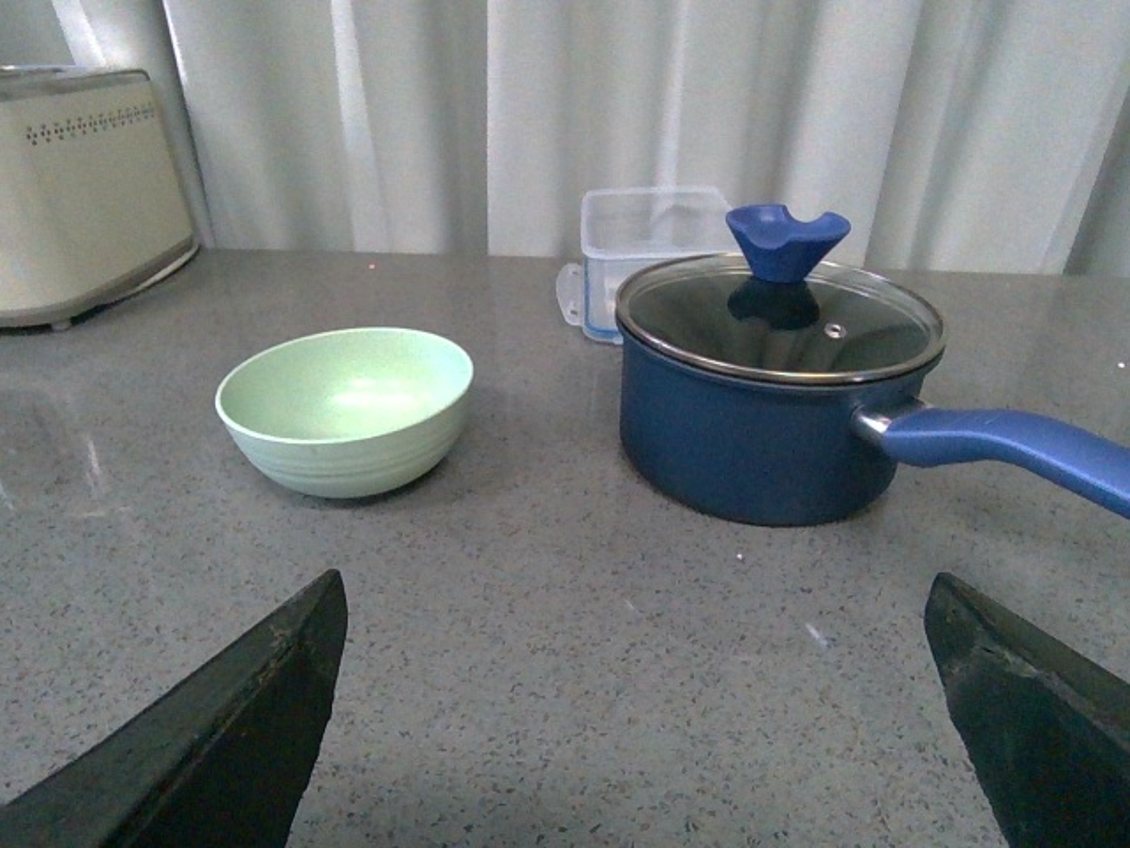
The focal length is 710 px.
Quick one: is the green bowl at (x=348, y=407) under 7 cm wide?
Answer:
No.
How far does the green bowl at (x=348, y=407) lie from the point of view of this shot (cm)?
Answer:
Roughly 42.7 cm.
